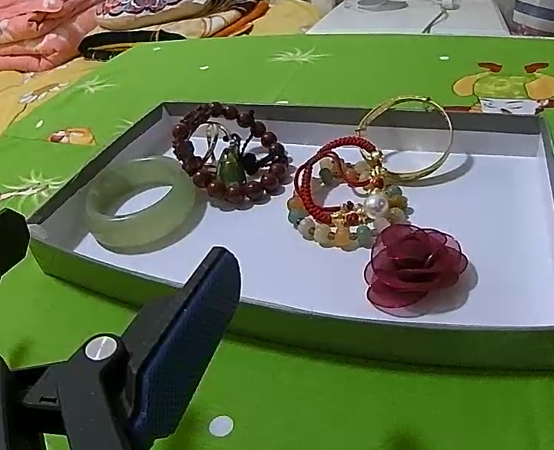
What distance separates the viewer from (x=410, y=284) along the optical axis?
197mm

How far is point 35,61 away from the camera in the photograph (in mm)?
1321

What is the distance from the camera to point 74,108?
1.571 ft

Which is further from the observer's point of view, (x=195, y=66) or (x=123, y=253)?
(x=195, y=66)

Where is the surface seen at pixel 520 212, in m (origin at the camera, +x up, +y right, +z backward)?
(0.003, 0.135, -0.235)

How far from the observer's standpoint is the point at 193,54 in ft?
1.87

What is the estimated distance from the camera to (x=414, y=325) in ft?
0.54

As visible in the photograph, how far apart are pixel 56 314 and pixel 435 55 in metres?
0.43

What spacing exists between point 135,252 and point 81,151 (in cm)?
17.1

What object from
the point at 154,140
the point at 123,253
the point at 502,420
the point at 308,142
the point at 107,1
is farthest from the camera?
the point at 107,1

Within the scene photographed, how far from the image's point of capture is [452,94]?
370mm

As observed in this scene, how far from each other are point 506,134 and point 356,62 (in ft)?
0.77

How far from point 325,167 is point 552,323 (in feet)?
0.54

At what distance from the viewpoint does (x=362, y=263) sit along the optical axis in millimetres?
233

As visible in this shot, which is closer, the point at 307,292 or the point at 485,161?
the point at 307,292

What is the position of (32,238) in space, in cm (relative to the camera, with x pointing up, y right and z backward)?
(-1.5, -14.3, -24.4)

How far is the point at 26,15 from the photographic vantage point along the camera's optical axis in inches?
48.70

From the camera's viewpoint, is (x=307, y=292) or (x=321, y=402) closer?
(x=321, y=402)

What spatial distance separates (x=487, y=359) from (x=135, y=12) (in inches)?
49.47

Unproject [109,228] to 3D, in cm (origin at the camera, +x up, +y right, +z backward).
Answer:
(-0.6, -10.1, -26.8)

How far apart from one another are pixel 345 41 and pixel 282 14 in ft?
2.83

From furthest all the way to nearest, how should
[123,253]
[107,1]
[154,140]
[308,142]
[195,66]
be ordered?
[107,1] > [195,66] > [154,140] > [308,142] > [123,253]

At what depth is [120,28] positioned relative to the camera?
3.851 ft
